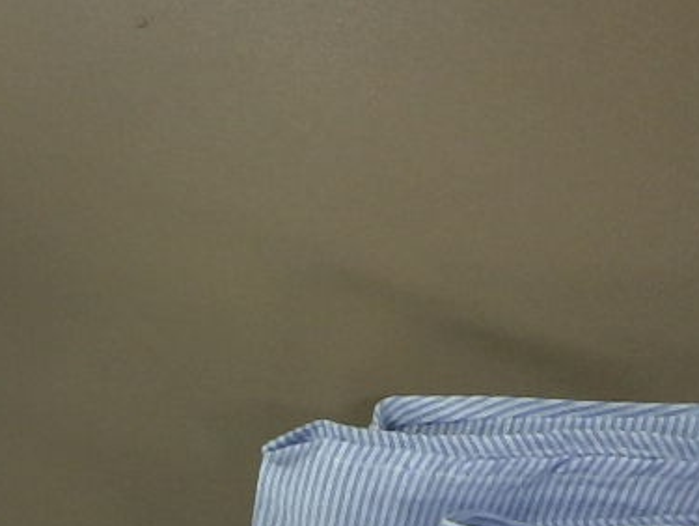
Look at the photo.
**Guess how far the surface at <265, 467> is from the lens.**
The surface at <265, 467> sits about 25.6cm away.

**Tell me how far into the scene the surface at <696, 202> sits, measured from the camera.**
Looks like 23.8cm.

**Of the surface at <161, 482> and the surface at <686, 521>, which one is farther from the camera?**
The surface at <161, 482>.

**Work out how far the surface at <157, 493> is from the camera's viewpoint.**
About 27.3cm from the camera.

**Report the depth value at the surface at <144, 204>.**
It's about 27.6cm away.

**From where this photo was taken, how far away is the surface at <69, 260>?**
I'd estimate 28.1cm.

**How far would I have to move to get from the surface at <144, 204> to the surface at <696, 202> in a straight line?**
16.6cm or so.

